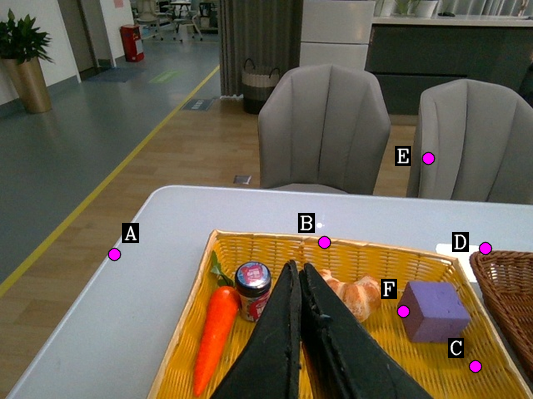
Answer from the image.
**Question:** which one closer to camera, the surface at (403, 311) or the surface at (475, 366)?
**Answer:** The surface at (475, 366).

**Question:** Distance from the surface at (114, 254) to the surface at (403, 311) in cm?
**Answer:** 49.6 centimeters.

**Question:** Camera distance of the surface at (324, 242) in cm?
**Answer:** 51.4 centimeters.

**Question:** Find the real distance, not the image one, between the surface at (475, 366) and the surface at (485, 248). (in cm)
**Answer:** 29.4 centimeters.

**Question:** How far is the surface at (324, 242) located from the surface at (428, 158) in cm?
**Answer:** 59.4 centimeters.

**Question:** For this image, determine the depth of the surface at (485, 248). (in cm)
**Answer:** 61.8 centimeters.

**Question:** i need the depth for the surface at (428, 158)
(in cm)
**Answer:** 93.8 centimeters.

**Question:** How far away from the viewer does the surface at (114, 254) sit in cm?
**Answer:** 60.8 centimeters.

